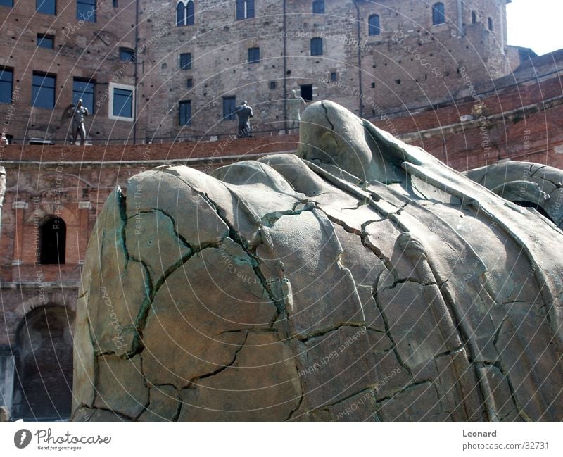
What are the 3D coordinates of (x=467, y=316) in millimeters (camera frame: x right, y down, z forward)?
(1050, 496, 4191)

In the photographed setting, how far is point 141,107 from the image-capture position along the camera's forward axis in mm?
33500

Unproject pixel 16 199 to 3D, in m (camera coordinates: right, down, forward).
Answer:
(-8.81, -0.96, 24.72)

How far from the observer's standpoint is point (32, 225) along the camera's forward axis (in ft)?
80.8

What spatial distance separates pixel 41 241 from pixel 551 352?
75.6 ft

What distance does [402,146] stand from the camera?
534 cm

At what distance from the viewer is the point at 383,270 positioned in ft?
13.4

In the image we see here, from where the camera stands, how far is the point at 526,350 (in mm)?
4270

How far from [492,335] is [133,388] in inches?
79.2

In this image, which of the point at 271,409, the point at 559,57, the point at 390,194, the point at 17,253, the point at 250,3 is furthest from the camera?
the point at 250,3

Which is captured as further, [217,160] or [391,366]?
[217,160]

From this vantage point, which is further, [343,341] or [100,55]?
[100,55]

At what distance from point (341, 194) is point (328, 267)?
0.82 m

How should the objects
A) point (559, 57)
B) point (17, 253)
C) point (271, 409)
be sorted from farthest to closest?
point (559, 57), point (17, 253), point (271, 409)

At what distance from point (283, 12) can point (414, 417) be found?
108 feet

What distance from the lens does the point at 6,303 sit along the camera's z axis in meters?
23.9

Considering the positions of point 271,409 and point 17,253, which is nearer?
point 271,409

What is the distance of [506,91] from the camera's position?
22.1m

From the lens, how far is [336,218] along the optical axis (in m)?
4.18

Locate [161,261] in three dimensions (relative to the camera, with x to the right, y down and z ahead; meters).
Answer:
(-0.60, 0.17, 3.71)

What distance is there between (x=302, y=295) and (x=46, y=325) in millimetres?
21880

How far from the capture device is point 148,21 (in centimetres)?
3488

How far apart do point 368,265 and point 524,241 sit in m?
1.17
